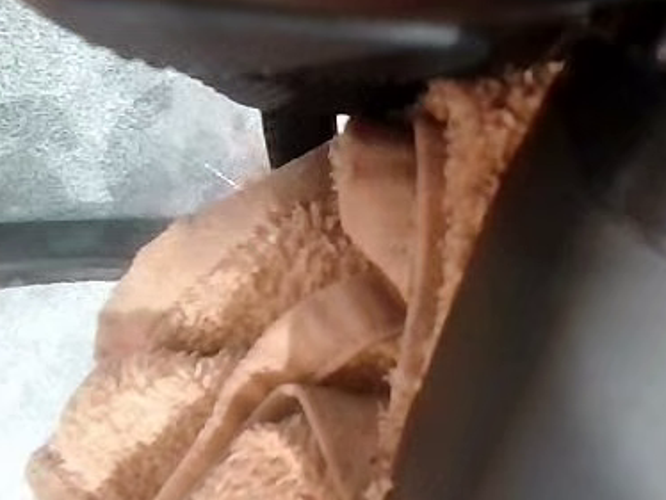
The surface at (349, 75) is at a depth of 7 cm.
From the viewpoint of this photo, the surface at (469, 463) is 7 cm away.
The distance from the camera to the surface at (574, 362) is 6 cm.
